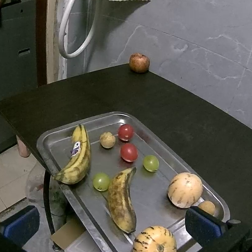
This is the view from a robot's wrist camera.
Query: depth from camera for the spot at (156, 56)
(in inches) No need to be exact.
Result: Around 28in
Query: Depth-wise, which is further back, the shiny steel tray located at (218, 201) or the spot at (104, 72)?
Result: The spot at (104, 72)
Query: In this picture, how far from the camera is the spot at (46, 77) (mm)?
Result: Around 942mm
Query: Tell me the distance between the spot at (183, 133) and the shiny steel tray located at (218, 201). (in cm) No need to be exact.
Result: Around 19cm
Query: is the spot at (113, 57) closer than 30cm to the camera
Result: No
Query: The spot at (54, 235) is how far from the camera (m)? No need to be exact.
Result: Around 0.75m
